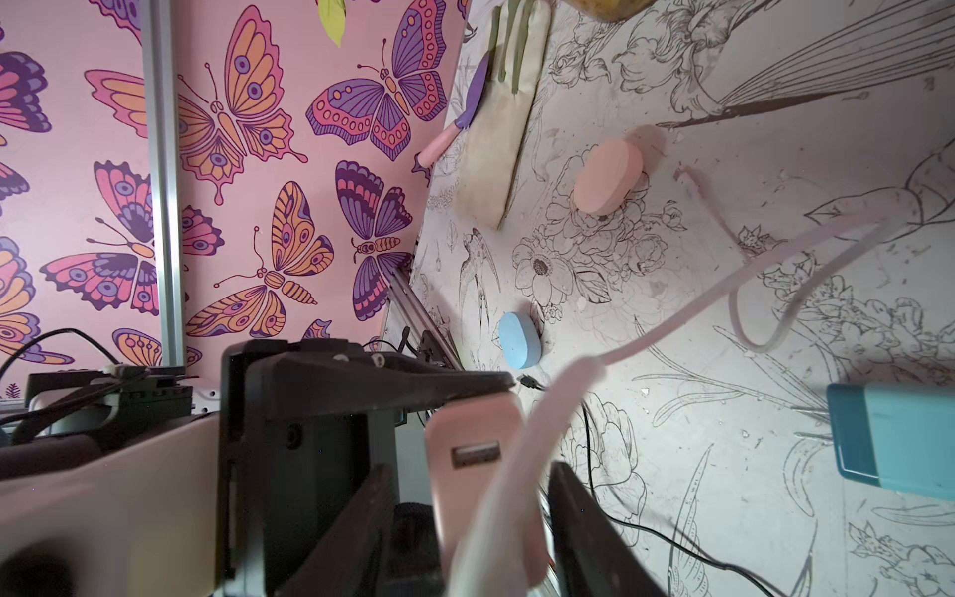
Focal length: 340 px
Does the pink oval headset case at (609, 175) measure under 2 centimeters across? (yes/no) No
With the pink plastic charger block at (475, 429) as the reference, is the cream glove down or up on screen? Up
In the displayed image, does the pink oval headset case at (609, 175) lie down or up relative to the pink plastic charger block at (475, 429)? Up
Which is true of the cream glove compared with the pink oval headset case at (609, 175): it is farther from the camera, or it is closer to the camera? Farther
